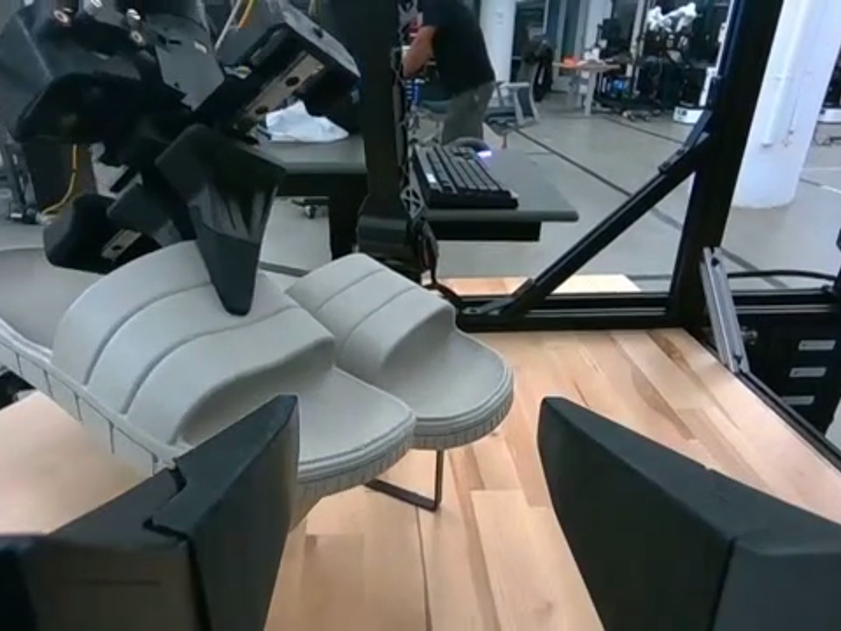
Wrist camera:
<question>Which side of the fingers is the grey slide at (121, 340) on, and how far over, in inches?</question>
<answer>4.2 inches left, more or less.</answer>
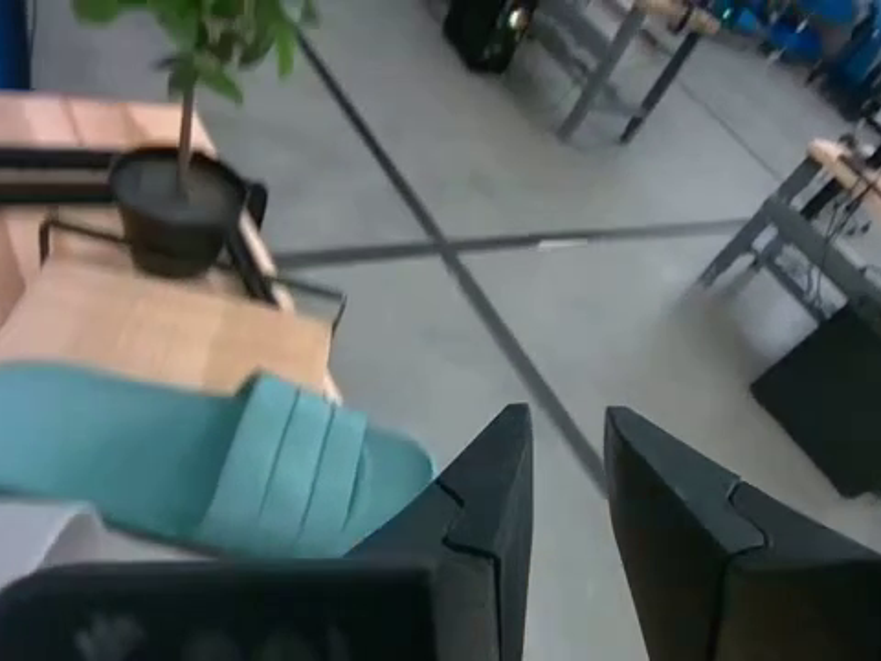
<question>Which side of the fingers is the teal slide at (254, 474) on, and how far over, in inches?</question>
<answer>6.1 inches left, more or less.</answer>
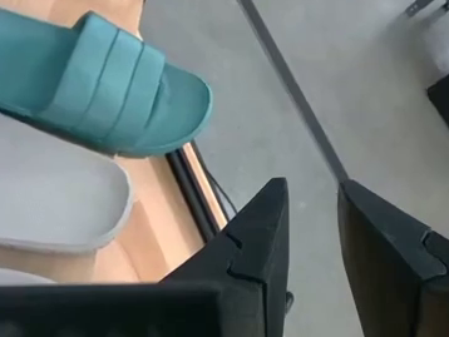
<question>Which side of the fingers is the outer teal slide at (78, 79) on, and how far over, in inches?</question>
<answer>6.5 inches left, more or less.</answer>
